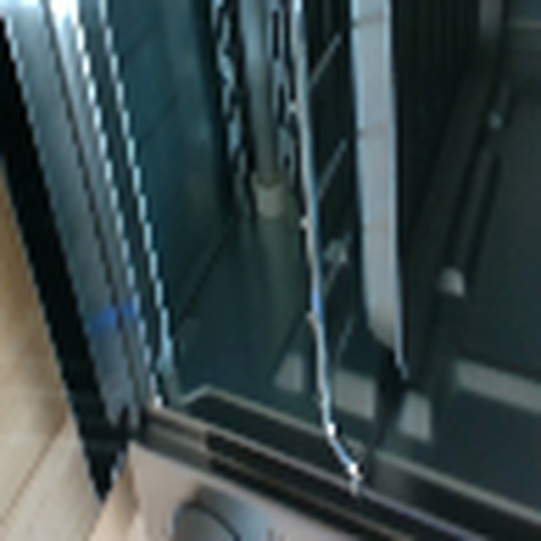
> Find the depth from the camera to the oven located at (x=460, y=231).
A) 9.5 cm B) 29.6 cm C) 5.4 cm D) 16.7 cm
B
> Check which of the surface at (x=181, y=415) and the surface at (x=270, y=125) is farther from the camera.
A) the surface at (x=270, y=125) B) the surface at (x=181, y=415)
A
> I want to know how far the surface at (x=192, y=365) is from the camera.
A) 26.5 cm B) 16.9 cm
A
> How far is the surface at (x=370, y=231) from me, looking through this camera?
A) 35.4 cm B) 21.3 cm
B
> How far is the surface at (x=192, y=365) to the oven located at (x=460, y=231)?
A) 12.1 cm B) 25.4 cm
A
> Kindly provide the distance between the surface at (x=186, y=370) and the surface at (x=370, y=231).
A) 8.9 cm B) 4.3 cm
A
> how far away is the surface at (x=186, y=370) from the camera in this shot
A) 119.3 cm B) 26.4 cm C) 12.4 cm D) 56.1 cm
B
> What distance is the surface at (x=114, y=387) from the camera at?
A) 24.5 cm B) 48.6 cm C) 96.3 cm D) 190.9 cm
A
